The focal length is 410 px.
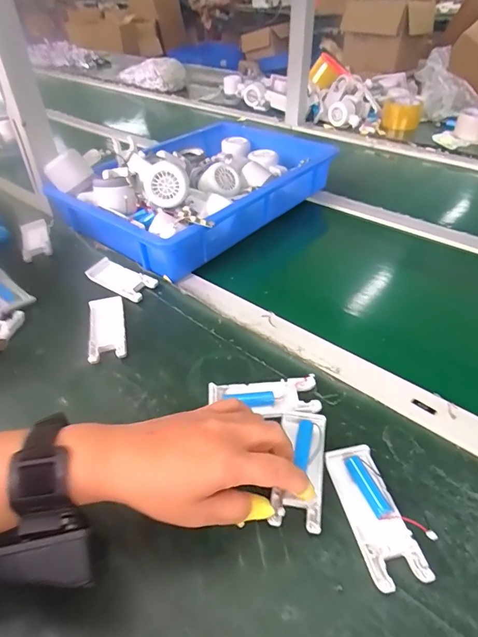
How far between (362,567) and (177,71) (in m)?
1.51

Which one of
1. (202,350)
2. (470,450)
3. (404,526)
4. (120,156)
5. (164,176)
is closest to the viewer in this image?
(404,526)

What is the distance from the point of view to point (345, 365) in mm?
443

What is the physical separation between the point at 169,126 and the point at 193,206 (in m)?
0.94

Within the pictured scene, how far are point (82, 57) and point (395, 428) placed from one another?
6.200ft

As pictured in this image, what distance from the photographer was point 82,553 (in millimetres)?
248

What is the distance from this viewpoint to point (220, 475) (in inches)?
10.54

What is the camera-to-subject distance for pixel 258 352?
0.46 m

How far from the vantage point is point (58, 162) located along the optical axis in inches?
23.61

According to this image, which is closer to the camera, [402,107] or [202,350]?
[202,350]

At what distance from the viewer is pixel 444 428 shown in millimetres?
381

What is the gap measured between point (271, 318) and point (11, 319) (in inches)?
12.21

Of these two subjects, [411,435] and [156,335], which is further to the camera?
[156,335]

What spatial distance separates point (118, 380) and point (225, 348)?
0.12m

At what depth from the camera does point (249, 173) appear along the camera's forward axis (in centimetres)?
66.0

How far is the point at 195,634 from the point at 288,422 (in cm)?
17.7

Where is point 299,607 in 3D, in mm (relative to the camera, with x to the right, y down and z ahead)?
(42, 198, 280)

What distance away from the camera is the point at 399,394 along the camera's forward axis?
40.9 centimetres

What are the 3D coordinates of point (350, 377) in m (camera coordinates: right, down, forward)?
(0.118, 0.062, 0.431)

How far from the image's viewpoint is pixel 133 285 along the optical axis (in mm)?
529

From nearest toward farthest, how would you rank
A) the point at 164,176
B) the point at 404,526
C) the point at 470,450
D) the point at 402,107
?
the point at 404,526 → the point at 470,450 → the point at 164,176 → the point at 402,107

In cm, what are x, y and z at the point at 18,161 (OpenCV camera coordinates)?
(-50.7, -36.2, 94.2)

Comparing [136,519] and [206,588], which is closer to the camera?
[206,588]
